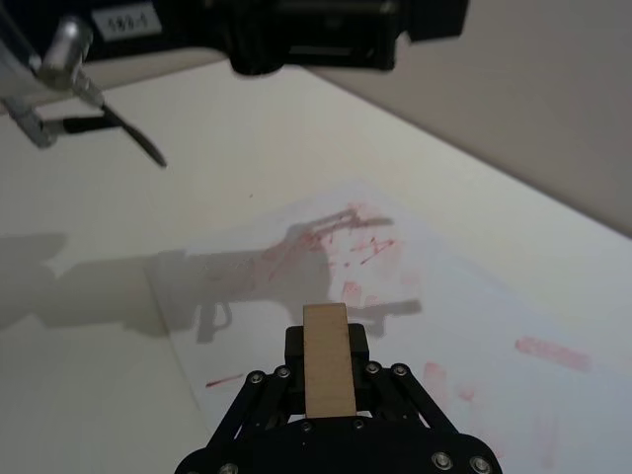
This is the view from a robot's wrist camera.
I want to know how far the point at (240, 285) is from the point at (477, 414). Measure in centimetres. 18.6 cm
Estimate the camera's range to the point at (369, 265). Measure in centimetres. 30.8 cm
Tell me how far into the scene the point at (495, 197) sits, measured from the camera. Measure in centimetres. 35.1 cm
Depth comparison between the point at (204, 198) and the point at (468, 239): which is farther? The point at (204, 198)
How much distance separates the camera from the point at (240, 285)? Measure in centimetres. 30.8 cm
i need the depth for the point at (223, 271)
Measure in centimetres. 32.1 cm
